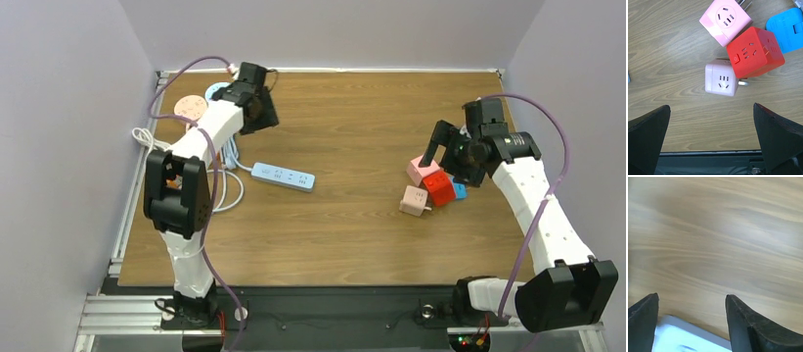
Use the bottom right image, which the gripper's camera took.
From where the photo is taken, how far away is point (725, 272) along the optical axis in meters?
0.249

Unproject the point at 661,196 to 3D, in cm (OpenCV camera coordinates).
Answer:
(-5.6, -7.0, 21.4)

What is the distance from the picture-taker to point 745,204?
235 millimetres

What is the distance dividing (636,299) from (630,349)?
15.4 centimetres

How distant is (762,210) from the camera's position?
0.241 meters

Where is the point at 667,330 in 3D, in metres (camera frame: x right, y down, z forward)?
(-0.054, 0.075, 0.228)

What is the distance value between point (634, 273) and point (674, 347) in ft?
0.321

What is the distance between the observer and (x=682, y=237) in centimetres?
22.8

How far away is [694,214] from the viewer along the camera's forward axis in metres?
0.226

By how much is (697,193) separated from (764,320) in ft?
0.548

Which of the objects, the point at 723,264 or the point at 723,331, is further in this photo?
the point at 723,331

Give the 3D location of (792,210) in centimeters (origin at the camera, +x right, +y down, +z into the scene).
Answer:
(8.9, -6.2, 25.0)

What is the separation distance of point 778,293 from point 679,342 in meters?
0.141

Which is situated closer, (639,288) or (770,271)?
(639,288)

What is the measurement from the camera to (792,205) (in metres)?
0.248

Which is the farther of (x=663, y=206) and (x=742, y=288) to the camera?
(x=742, y=288)

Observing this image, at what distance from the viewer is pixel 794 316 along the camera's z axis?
287 millimetres

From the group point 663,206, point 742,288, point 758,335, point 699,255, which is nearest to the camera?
point 758,335

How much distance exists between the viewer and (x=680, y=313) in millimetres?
248

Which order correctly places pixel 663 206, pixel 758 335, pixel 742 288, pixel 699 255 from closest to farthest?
1. pixel 758 335
2. pixel 663 206
3. pixel 699 255
4. pixel 742 288

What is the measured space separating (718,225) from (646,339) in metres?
0.154

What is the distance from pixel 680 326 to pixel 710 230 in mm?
116

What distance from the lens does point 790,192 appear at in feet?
0.800
